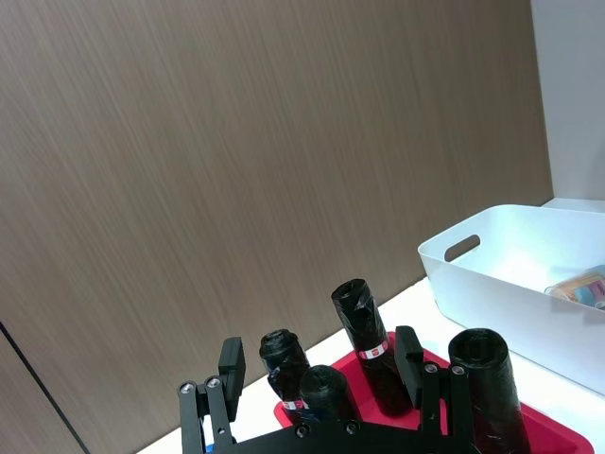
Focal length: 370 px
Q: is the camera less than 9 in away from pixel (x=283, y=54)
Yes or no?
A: No
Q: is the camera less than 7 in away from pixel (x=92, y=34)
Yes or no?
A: No
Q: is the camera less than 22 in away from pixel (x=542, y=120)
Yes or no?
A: No
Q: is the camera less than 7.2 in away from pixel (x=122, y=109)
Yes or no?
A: No
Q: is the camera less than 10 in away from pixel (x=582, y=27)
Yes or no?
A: No
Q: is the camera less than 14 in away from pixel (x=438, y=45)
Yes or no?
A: No
